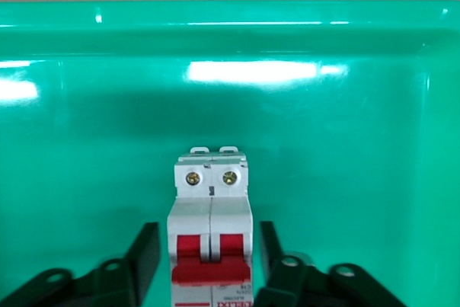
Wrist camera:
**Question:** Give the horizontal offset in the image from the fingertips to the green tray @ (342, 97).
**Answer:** 0.080 m to the right

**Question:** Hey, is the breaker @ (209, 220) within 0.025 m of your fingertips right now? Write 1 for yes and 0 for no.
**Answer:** 0

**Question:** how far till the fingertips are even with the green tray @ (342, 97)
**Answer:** 0.021 m

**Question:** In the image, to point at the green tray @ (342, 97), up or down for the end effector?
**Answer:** up

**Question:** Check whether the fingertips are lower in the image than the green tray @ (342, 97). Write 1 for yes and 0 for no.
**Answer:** 1

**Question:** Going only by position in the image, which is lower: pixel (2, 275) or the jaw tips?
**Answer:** pixel (2, 275)

